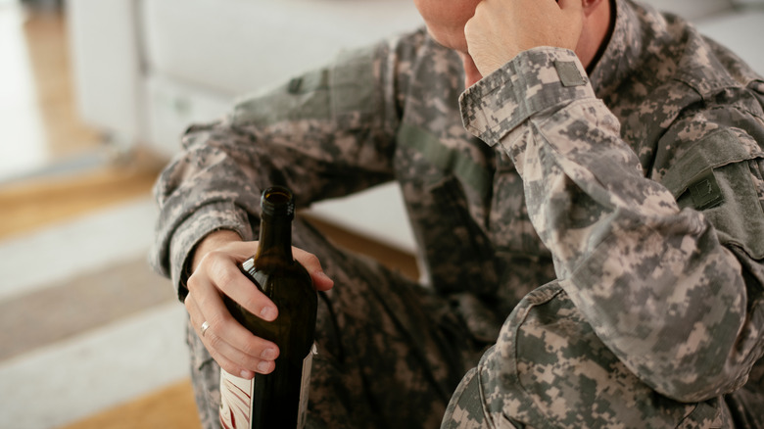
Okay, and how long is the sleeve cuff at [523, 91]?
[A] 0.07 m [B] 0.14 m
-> [B] 0.14 m
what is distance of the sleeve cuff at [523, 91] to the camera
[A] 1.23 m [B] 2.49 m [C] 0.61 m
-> [A] 1.23 m
